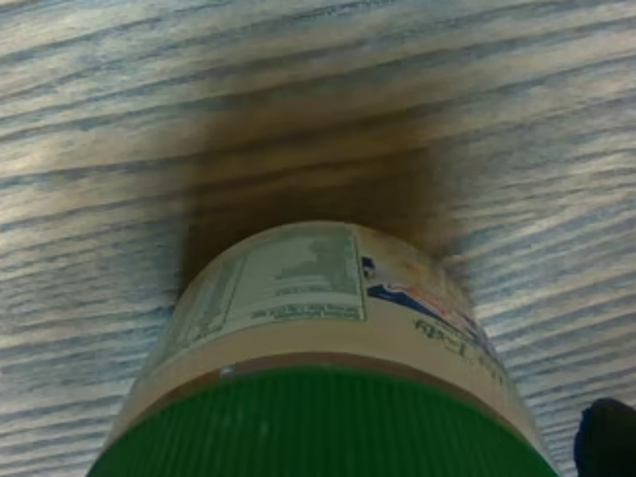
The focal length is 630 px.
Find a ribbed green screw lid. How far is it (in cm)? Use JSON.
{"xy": [314, 456], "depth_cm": 6.2}
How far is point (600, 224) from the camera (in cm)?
12.8
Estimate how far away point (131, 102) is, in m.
0.127
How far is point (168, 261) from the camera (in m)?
0.135
